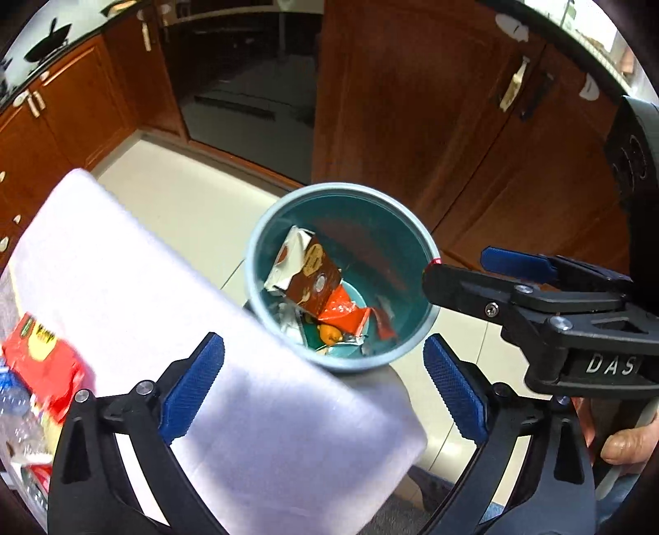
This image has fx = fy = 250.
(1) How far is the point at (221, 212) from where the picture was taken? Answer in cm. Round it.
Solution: 80
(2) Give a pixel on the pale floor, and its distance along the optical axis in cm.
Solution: (185, 198), 82 centimeters
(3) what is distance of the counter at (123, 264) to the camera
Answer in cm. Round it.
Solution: 19
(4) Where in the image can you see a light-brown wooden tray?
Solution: No light-brown wooden tray in view.
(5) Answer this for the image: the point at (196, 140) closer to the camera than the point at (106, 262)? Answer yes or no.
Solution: No.
